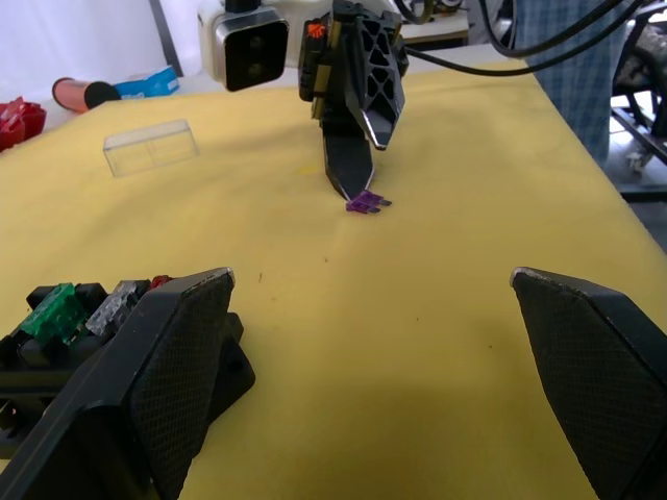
Of the fuse box at <62, 344> and the spot at <391, 261>, the one farther from the camera is the spot at <391, 261>.
The distance from the camera to the green fuse at <53, 308> comes out to 12.1 centimetres.
The whitish-grey fuse at <121, 304> appears at a camera distance of 12.0 centimetres.
The photo places the spot at <325, 463> at a depth of 10.4 centimetres.
Looking at the spot at <354, 98> and the spot at <549, 133>, the one further back is the spot at <549, 133>.
The photo places the spot at <404, 294> at a depth of 15.3 centimetres.
The camera is separated from the spot at <23, 359> by 11.7 centimetres.
